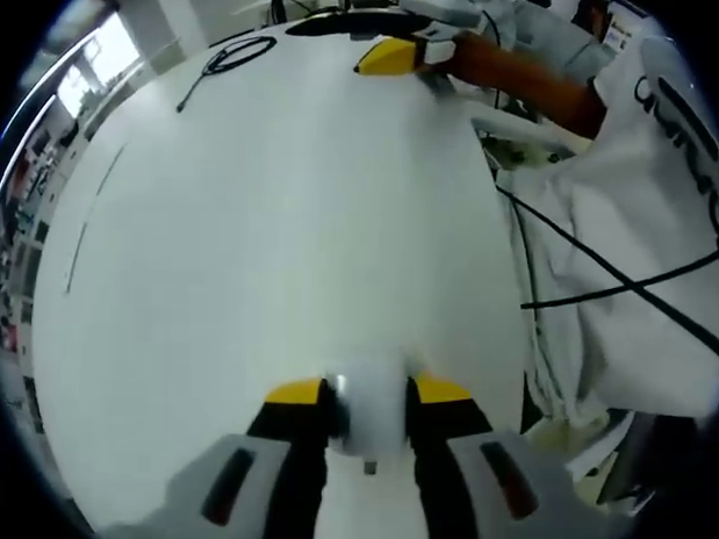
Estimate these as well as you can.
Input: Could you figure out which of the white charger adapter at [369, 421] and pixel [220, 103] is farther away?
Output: pixel [220, 103]
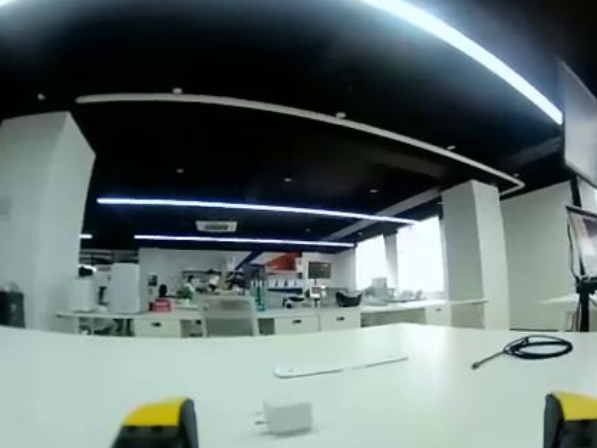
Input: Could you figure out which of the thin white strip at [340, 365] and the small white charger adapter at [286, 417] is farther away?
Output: the thin white strip
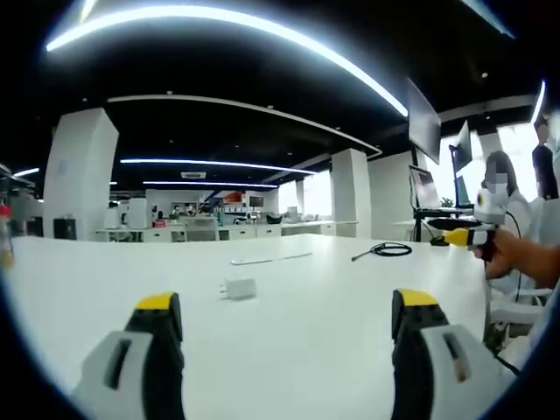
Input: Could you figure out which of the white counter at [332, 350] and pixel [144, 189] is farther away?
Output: pixel [144, 189]
